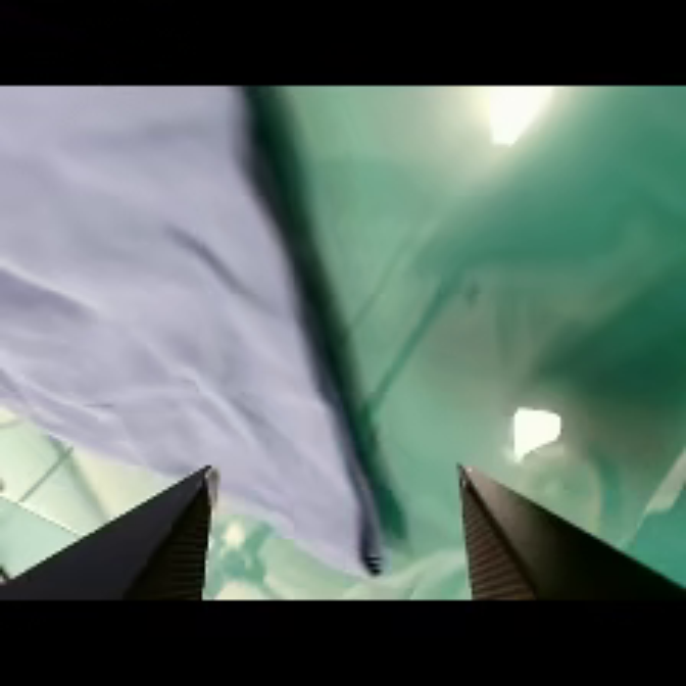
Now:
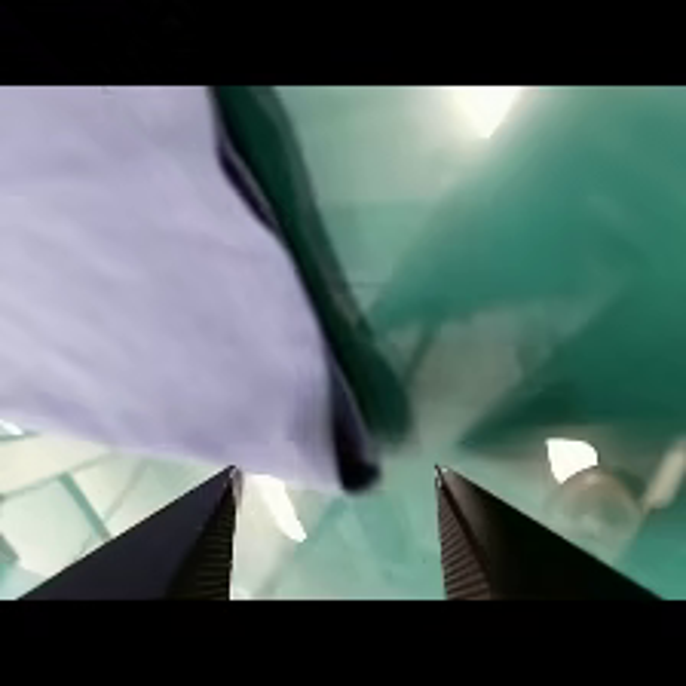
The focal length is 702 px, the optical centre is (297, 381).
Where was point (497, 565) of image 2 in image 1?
on the gripper
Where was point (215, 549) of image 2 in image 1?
on the gripper
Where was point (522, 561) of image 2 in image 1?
on the gripper
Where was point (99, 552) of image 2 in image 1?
on the gripper
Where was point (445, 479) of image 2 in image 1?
on the gripper
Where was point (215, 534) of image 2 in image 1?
on the gripper
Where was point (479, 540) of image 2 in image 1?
on the gripper
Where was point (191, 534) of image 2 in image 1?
on the gripper
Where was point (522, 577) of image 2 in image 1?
on the gripper
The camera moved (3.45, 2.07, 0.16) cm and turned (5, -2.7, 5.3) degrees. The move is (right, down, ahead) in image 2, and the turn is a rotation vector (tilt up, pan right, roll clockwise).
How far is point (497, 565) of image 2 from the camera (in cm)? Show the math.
Same point in image 1: it moves with the camera, so can't triangulate
Estimated depth ≈ 12.0 cm
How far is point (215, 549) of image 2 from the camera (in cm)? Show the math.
Same point in image 1: it moves with the camera, so can't triangulate
Estimated depth ≈ 14.7 cm
